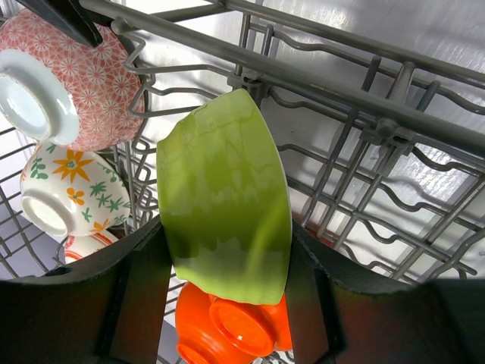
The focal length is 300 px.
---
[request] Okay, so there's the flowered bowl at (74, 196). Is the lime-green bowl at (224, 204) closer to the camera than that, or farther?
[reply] closer
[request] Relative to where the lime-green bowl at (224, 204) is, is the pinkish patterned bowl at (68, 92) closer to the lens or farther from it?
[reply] farther
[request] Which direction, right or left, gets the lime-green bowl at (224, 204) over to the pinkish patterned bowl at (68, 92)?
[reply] left
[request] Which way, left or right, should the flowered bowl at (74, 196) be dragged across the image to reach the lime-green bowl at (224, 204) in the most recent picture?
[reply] right
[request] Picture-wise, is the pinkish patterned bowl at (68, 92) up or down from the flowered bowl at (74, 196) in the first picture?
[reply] up
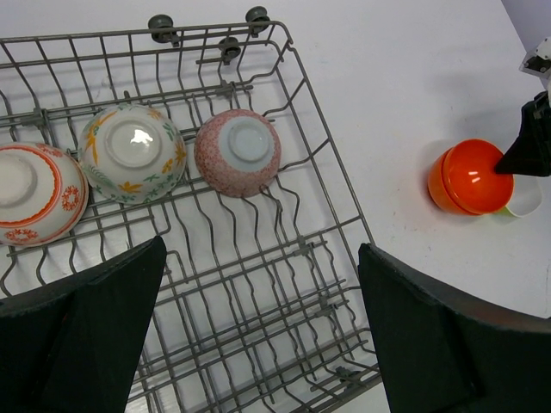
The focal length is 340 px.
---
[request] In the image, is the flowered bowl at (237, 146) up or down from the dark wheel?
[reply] down
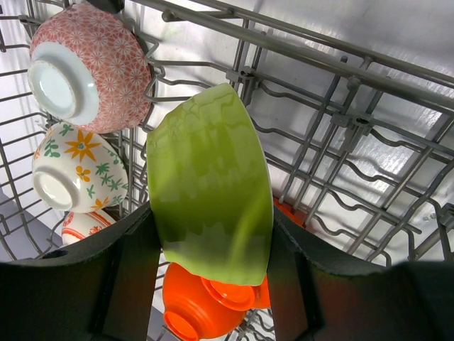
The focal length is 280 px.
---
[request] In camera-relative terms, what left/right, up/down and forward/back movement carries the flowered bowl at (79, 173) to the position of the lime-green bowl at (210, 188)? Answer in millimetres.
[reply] 149 mm right, 5 mm down and 184 mm back
